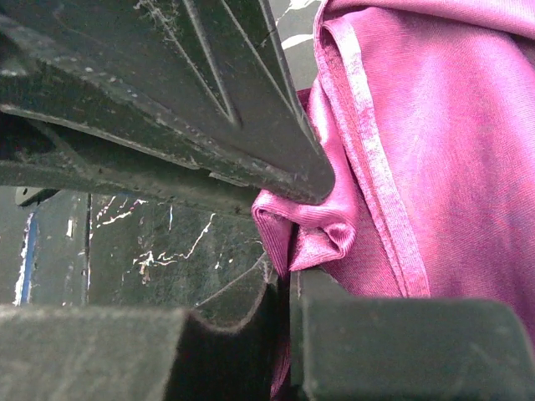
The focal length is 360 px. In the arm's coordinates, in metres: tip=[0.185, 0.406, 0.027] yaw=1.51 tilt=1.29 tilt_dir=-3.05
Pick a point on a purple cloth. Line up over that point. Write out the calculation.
Purple cloth: pixel (462, 108)
Where the gripper would land: (288, 247)
Offset right in the picture ≈ 0.075 m
Offset up in the picture ≈ 0.039 m
Picture right, in the arm's axes = (cos(yaw), sin(yaw)) = (cos(1.51), sin(1.51)) = (0.061, 0.998)
Picture up, in the arm's axes = (-sin(yaw), cos(yaw)) = (-0.998, 0.061)
Move = offset right × picture right + offset up × picture up = 0.075 × (0.061, 0.998) + 0.039 × (-0.998, 0.061) = (-0.034, 0.077) m
Target = tip + move = (0.185, 0.406) + (-0.034, 0.077) = (0.151, 0.483) m
Length of the move = √((-0.034)² + 0.077²) = 0.084 m
Lined up before the move (within 0.02 m)? 0.084 ≥ 0.02, so no
